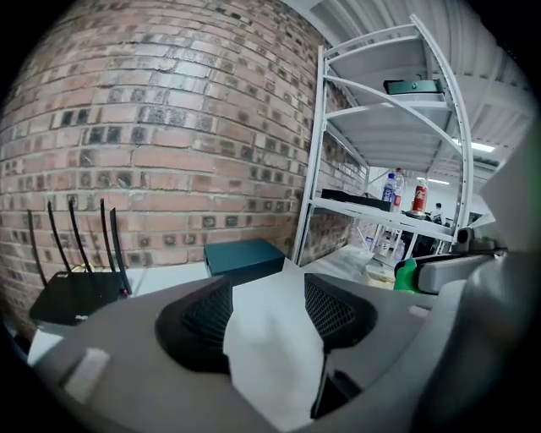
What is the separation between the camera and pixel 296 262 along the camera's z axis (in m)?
0.64

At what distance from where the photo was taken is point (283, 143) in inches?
19.21

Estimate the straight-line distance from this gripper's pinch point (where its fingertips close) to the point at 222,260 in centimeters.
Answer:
27.8

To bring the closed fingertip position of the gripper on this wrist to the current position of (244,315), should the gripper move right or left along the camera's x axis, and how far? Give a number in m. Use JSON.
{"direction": "left", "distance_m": 0.067}

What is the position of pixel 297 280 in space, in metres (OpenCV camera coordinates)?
(0.092, 0.222, 0.398)

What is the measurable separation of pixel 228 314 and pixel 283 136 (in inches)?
22.54

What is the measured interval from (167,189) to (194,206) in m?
0.10

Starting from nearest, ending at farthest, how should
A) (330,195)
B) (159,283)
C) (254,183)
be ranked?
(159,283) → (254,183) → (330,195)

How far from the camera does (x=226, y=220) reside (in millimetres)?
431

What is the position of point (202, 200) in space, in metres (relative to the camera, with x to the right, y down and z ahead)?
(-0.211, -0.043, 0.368)

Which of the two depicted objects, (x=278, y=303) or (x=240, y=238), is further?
(x=240, y=238)

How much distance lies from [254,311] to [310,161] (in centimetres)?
59.7

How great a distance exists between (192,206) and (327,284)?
1.311 ft

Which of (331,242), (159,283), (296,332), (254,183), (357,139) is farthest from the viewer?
(331,242)

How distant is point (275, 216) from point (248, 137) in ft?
1.09

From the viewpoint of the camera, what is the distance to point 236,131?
37.0cm

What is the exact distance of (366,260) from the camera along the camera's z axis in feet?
2.92

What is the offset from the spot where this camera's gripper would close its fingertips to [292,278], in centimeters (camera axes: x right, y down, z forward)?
(6.7, 16.3, 29.3)

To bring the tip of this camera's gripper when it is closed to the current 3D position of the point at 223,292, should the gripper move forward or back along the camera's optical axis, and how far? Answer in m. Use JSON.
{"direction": "back", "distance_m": 0.032}

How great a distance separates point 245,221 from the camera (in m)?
0.47

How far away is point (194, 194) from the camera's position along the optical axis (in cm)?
34.9

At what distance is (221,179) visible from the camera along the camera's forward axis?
0.39m

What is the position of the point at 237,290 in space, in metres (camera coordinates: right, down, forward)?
(-0.092, 0.209, 0.316)

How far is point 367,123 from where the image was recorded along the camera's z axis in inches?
17.73

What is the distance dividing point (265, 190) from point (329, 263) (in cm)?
68.8

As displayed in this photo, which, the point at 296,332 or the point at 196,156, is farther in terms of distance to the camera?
the point at 196,156

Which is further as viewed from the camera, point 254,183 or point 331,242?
point 331,242
